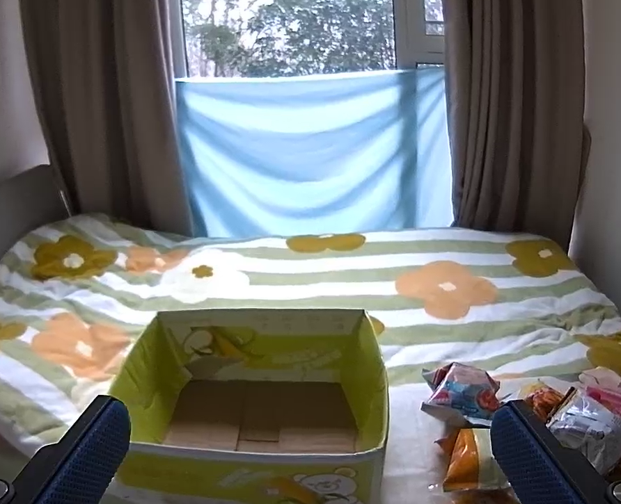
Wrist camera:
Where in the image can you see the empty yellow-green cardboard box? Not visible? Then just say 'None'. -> (257, 410)
